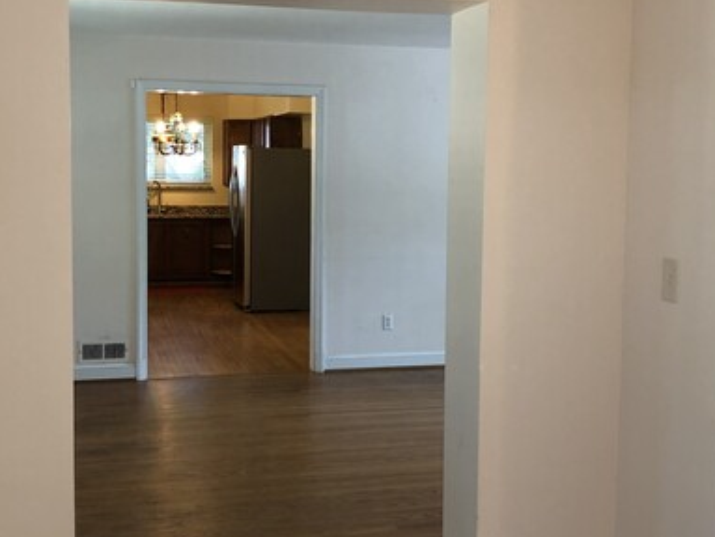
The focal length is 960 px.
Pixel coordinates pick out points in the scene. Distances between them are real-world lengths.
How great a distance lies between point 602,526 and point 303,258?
276 inches

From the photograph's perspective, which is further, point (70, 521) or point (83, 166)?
point (83, 166)

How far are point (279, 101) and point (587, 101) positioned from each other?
9.12 metres

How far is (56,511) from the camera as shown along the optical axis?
8.67 feet

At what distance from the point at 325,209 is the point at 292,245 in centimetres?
291

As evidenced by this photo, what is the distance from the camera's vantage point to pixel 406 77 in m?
7.12

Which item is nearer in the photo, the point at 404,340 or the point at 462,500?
the point at 462,500

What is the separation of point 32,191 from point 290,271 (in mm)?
7390

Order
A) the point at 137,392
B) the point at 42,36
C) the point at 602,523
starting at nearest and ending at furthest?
the point at 42,36 → the point at 602,523 → the point at 137,392

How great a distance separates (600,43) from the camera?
293 cm

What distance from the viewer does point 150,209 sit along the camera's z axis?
11883 millimetres

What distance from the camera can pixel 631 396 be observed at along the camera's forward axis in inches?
118

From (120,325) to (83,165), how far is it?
1.14 m

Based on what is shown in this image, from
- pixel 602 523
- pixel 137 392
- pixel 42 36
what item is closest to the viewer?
pixel 42 36

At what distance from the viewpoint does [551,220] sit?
116 inches

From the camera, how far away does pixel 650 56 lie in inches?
112

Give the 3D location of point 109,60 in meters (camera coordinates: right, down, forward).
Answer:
(-1.70, -1.42, 6.53)

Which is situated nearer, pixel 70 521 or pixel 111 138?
pixel 70 521

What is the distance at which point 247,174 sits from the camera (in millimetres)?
9801

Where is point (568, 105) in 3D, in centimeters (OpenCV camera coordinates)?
(64, -49, 293)

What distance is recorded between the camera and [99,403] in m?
6.04

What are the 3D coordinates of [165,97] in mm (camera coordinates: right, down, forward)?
(-2450, -2177, 12185)

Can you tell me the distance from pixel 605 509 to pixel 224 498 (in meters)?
1.90
